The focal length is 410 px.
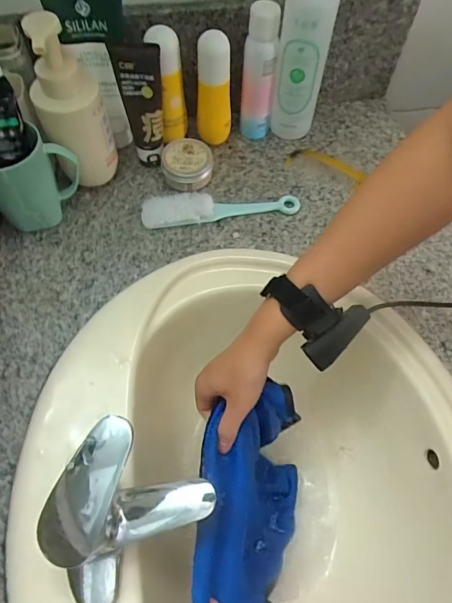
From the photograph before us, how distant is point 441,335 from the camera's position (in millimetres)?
477

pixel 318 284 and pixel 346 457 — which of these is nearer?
pixel 318 284

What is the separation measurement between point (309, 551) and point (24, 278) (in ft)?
1.542

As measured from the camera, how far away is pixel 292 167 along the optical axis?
590mm

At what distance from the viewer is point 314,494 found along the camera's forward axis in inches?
20.45

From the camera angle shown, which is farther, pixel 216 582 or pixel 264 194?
pixel 264 194

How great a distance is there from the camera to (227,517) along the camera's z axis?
1.259ft

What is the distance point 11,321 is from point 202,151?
12.52 inches

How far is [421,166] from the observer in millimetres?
304

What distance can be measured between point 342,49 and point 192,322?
1.437ft

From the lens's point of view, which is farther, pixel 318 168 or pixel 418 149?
pixel 318 168

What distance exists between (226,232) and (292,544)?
0.390 meters

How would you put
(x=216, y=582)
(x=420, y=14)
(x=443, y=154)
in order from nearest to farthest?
(x=443, y=154), (x=216, y=582), (x=420, y=14)

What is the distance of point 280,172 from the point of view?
584 mm

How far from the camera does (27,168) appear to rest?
0.447 metres

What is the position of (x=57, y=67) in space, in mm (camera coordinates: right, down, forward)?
(-173, -240, 424)

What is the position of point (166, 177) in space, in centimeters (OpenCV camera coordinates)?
(-7.9, -16.6, 55.2)

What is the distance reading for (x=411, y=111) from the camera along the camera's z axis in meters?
0.716

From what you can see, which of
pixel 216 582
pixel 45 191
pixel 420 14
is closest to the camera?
pixel 216 582

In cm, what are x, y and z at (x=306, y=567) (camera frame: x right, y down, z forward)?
(9.4, 30.8, 47.9)

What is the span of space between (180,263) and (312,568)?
0.387 m

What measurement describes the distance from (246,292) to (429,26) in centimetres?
46.4

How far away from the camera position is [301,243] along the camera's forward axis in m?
0.532
